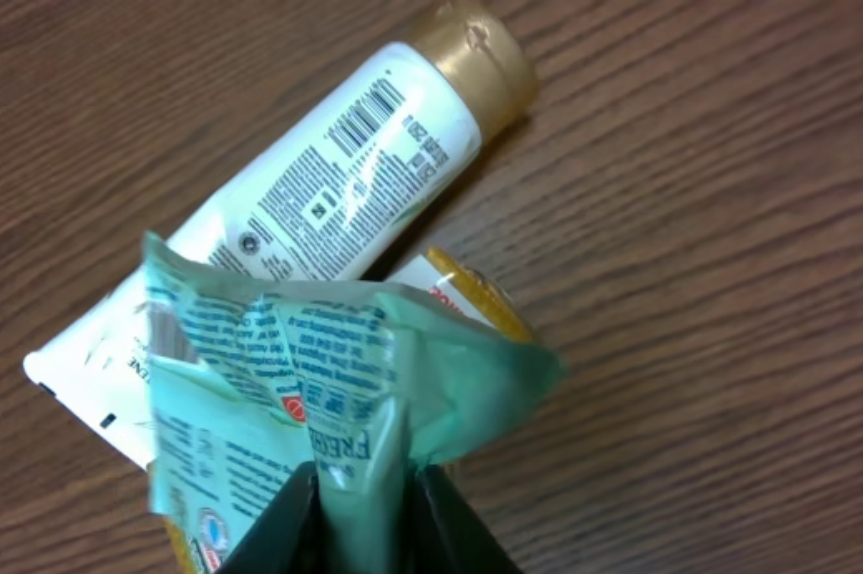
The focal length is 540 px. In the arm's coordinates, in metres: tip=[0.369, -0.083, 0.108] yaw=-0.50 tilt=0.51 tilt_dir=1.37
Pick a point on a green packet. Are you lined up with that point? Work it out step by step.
Green packet: at (346, 375)
Spot straight below the gripper: (367, 493)
Error right in the picture ~ -0.002 m
Error up in the picture ~ 0.022 m
Picture right, in the arm's axes = (cos(yaw), sin(yaw)) = (cos(-0.50), sin(-0.50)) = (0.878, -0.479)
Picture up, in the arm's axes = (-sin(yaw), cos(yaw)) = (0.479, 0.878)
Move = error right * picture right + error up * picture up = -0.002 * (0.878, -0.479) + 0.022 * (0.479, 0.878) = (0.009, 0.020) m
New position = tip + move = (0.369, -0.083) + (0.009, 0.020) = (0.378, -0.063) m
Length of the move = sqrt(0.009**2 + 0.020**2) = 0.022 m
Lined up (within 0.02 m)? 0.022 >= 0.02, so no
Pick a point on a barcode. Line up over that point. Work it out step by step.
Barcode: at (375, 107)
Spot straight below the gripper: (367, 493)
Error right in the picture ~ -0.010 m
Error up in the picture ~ 0.100 m
Picture right, in the arm's axes = (cos(yaw), sin(yaw)) = (cos(-0.50), sin(-0.50)) = (0.878, -0.479)
Picture up, in the arm's axes = (-sin(yaw), cos(yaw)) = (0.479, 0.878)
Move = error right * picture right + error up * picture up = -0.010 * (0.878, -0.479) + 0.100 * (0.479, 0.878) = (0.039, 0.093) m
New position = tip + move = (0.369, -0.083) + (0.039, 0.093) = (0.408, 0.010) m
Length of the move = sqrt(0.039**2 + 0.093**2) = 0.101 m
Lined up before moving (within 0.02 m)? 0.101 >= 0.02, so no
